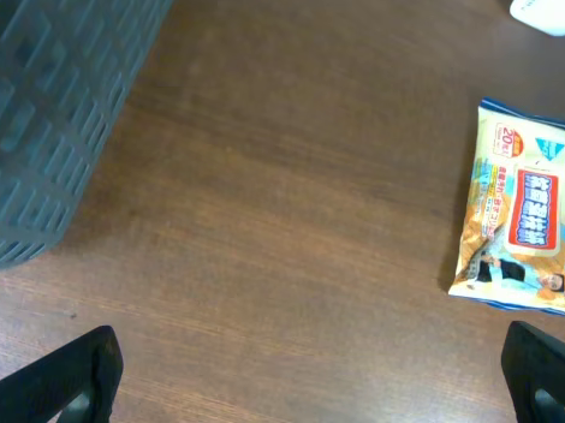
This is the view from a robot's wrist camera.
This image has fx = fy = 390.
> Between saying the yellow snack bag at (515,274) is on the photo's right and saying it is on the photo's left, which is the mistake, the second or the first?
the second
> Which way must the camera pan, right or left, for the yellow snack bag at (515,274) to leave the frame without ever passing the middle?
left
